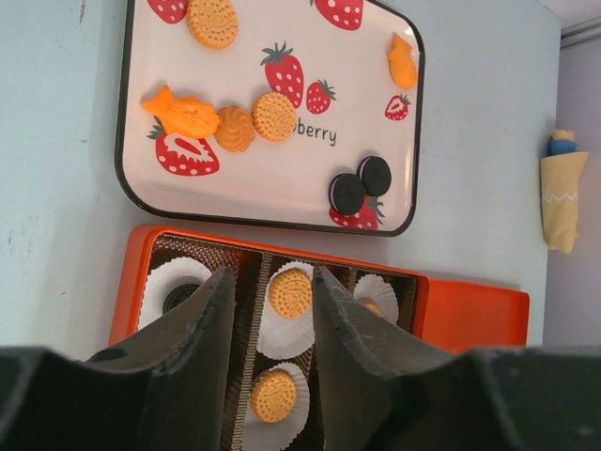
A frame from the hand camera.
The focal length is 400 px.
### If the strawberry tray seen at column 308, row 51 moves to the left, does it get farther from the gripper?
No.

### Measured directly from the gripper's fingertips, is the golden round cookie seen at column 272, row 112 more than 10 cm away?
Yes.

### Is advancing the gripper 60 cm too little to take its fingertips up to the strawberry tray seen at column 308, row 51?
No.

